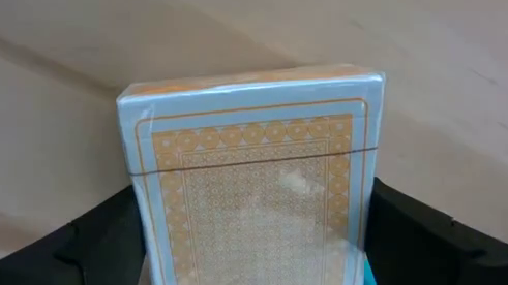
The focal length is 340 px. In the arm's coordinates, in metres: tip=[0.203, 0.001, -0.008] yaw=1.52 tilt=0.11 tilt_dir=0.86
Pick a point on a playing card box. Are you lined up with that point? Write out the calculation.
Playing card box: pixel (252, 193)
Going straight down, the gripper lands at: (249, 192)
Gap right in the image ~ -0.003 m
Gap up in the image ~ 0.014 m
Image right, in the arm's axes = (cos(yaw), sin(yaw)) = (cos(1.52), sin(1.52)) = (0.051, 0.999)
Image up, in the arm's axes = (-sin(yaw), cos(yaw)) = (-0.999, 0.051)
Move = gap right * image right + gap up * image up = -0.003 * (0.051, 0.999) + 0.014 * (-0.999, 0.051) = (-0.014, -0.002) m
Goal = tip + move = (0.203, 0.001) + (-0.014, -0.002) = (0.189, -0.001) m
Distance to move = sqrt((-0.014)**2 + (-0.002)**2) = 0.014 m
Lined up (within 0.02 m)? 0.014 < 0.02, so yes
